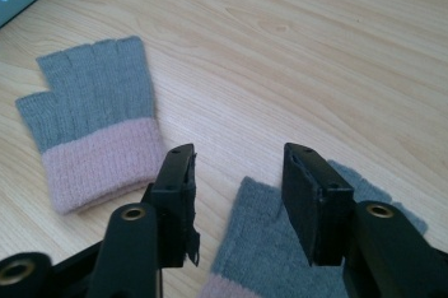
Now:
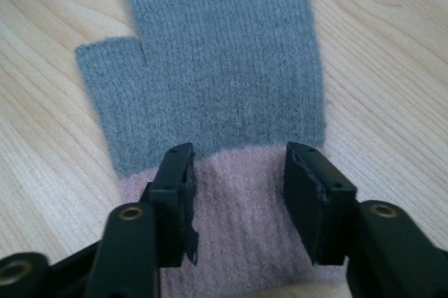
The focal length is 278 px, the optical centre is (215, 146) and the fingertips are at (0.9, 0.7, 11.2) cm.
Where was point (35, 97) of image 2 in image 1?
out of view
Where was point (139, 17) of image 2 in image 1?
[50, 80]
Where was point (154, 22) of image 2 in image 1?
[59, 81]
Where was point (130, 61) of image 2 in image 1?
[47, 102]
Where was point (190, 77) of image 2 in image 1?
[80, 102]
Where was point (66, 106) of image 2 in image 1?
[14, 134]
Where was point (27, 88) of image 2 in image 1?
out of view
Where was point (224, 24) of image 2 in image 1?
[98, 75]
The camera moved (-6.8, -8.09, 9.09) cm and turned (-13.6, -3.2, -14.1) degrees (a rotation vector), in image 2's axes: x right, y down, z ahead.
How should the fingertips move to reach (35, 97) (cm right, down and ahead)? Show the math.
Match in image 1: out of view, so can't triangulate
Depth by eye ≈ 12.7 cm
Right of the camera ≈ -8.4 cm
Down from the camera ≈ -2.3 cm
From the fingertips = (right, down, depth) − fingertips = (-8.4, -2.3, 12.7) − (0.9, 0.7, 11.2) = (-9.3, -3.0, 1.5) cm
Between the fingers? no
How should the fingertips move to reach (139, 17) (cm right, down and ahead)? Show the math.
Match in image 1: (50, 80)
Lens distortion: small
Corrected for the turn = (50, 80) rotated by (13.6, 3.2, 14.1) degrees = (85, -33)
Shift in x = 85 − 139 = -54 px
Pixels from centre = 85 − 215 = -130 px
Depth = (focal length × move right − pixels from centre × move ahead) ÷ shift = (278 × (-6.8) − (-130) × 9.09) ÷ (-54) = (-1890.4 − (-1181.7)) ÷ (-54) = -708.7 ÷ (-54) = 13.1 cm
Right of the camera = (x − centre x) × depth ÷ focal length = (139 − 215) × 13.1 ÷ 278 = -3.6 cm
Down from the camera = (y − centre y) × depth ÷ focal length = (17 − 146) × 13.1 ÷ 278 = -6.1 cm
From the fingertips = (right, down, depth) − fingertips = (-3.6, -6.1, 13.1) − (0.9, 0.7, 11.2) = (-4.5, -6.8, 1.9) cm
Between the fingers? no
